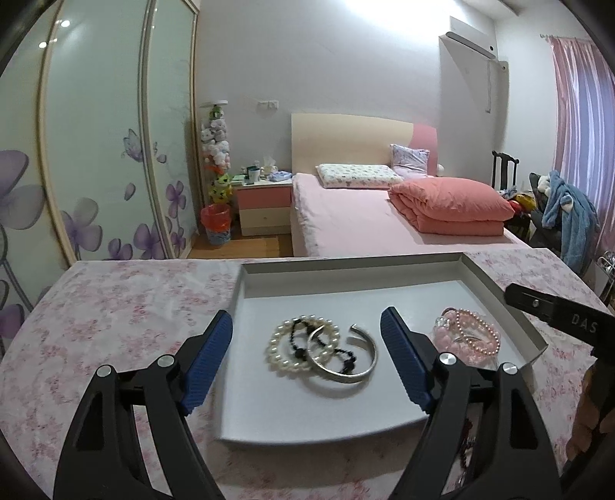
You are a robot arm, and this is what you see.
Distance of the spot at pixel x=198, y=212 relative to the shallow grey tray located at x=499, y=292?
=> 2.23 meters
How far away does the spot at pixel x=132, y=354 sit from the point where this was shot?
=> 0.19 meters
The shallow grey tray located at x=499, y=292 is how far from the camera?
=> 0.23 meters
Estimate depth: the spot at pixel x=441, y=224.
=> 1.10 meters
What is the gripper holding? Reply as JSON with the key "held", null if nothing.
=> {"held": null}
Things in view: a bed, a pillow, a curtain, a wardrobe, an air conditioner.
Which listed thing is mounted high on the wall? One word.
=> Conditioner
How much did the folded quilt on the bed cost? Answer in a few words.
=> Can't tell from the photo.
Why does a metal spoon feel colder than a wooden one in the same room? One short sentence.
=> Metal conducts heat away from your hand faster than wood does.
